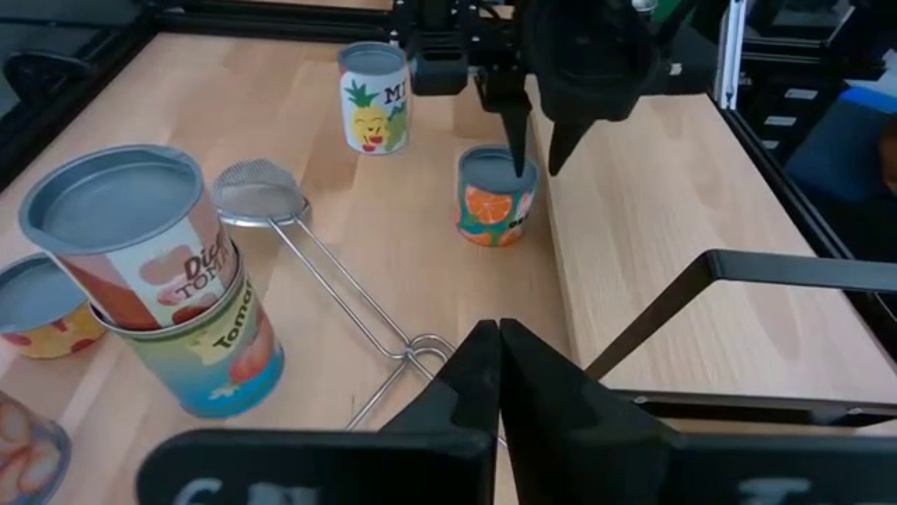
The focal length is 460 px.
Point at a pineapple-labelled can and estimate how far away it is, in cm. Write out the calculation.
Pixel: (372, 98)
Endpoints: (372, 42), (372, 155)
Size in pixels = 155 - 42 = 113 px
Physical size ≈ 10.3 cm
Distance from the camera = focal length * physical size / size in pixels = 460 * 10.3 / 113 = 41.9 cm
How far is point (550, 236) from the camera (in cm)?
39.5
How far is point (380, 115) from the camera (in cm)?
42.2
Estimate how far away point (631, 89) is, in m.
0.215
